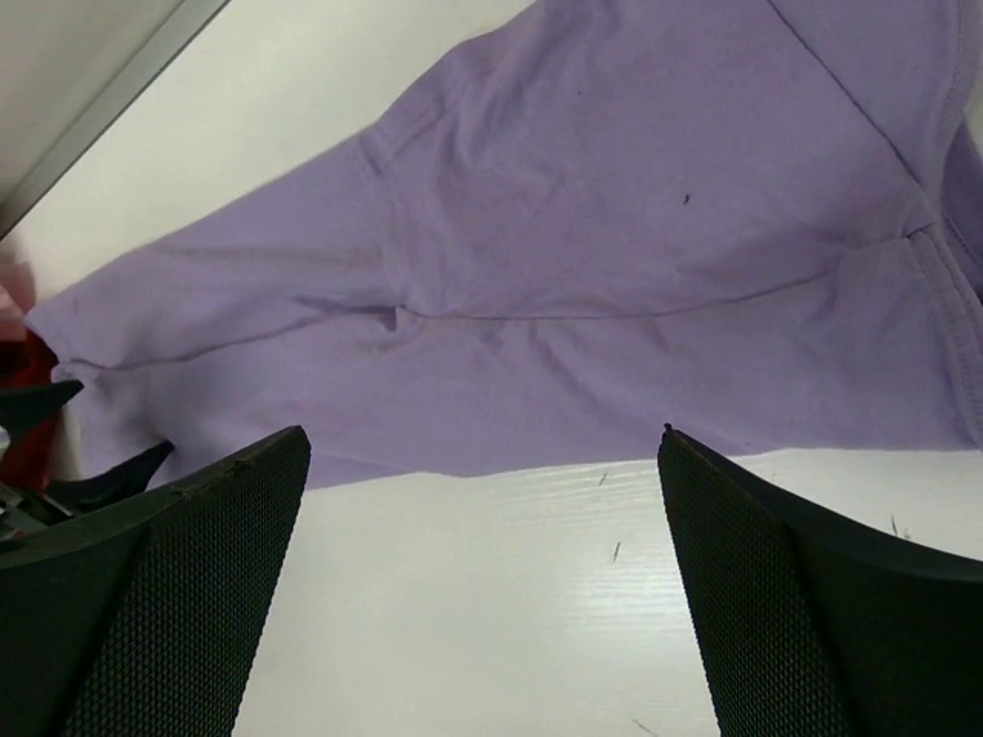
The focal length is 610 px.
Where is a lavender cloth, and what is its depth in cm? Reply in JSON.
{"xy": [636, 215], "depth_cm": 24.9}
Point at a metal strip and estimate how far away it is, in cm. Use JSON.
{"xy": [134, 68], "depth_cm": 40.5}
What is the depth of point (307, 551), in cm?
40.9
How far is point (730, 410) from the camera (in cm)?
24.4
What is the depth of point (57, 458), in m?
0.583
